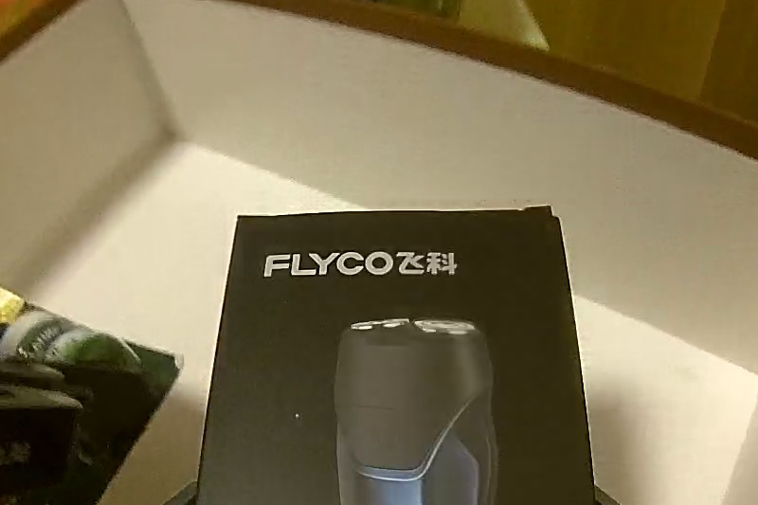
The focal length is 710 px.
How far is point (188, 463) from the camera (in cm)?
25.6
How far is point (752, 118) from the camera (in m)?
0.74
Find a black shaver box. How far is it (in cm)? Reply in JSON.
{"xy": [395, 428], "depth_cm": 11.6}
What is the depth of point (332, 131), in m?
0.30
